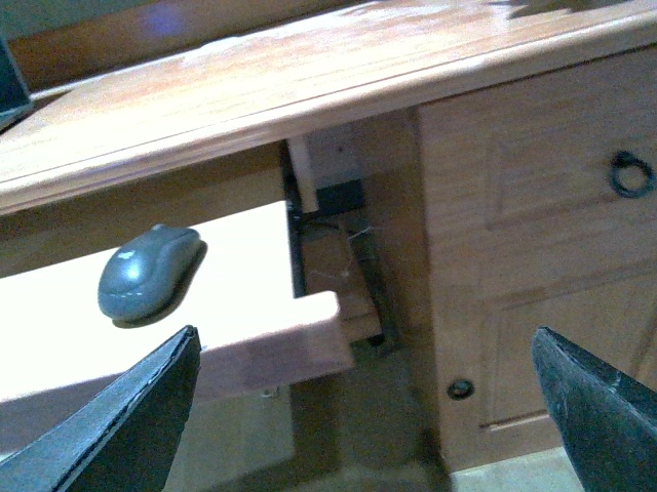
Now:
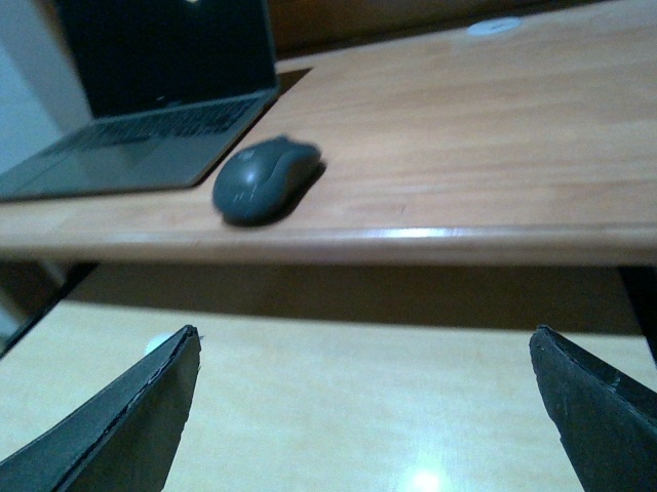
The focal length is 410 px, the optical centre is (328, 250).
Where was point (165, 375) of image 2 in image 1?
on the gripper
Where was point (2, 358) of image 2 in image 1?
out of view
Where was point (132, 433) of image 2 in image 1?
on the gripper
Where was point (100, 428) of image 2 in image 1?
on the gripper
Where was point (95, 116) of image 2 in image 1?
out of view
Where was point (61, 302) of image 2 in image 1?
out of view
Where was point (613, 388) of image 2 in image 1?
on the gripper
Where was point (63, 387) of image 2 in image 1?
out of view
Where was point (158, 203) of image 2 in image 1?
out of view
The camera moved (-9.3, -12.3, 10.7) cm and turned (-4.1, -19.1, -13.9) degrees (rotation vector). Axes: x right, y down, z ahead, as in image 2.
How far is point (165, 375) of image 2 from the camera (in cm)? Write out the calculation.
Match in image 1: it moves with the camera, so can't triangulate
Depth ≈ 8.2 cm
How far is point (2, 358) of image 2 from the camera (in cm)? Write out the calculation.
Match in image 1: out of view, so can't triangulate
Depth ≈ 37.2 cm
